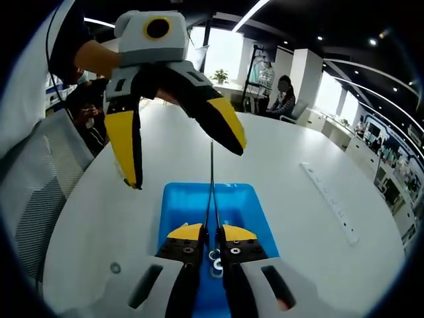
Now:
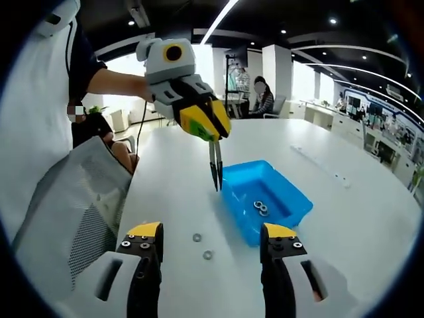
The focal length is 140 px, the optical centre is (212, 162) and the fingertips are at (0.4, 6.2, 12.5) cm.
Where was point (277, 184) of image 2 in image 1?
[255, 223]
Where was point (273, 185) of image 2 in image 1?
[250, 222]
